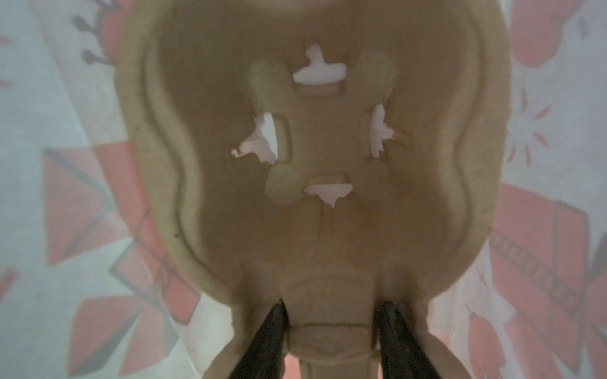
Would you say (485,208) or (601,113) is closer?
(485,208)

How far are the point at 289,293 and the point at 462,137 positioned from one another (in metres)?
0.07

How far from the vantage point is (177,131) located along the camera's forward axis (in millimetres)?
74

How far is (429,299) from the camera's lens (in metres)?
0.08

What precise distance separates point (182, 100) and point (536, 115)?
135 mm

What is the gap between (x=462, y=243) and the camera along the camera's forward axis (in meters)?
0.07

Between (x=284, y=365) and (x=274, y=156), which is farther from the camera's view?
(x=274, y=156)

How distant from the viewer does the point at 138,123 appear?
0.07m

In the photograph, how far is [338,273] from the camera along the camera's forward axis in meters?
0.09

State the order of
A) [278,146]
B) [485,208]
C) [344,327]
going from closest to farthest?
[485,208] < [344,327] < [278,146]

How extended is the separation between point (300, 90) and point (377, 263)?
0.220ft

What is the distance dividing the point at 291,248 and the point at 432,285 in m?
0.05

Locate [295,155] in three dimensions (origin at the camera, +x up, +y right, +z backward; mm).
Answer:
(14, -3, -112)

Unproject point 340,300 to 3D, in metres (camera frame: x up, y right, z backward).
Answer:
(-0.035, 0.013, -0.088)

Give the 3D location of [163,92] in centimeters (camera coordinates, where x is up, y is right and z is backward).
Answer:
(2.4, -3.6, -7.0)

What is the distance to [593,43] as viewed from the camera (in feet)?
0.27

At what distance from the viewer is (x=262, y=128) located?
111 millimetres

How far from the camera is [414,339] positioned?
0.07 meters

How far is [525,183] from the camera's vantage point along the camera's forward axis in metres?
0.11

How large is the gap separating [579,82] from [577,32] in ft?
0.06

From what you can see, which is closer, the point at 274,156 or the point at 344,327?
the point at 344,327

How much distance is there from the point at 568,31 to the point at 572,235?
0.317ft

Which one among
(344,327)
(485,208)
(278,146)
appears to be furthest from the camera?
(278,146)
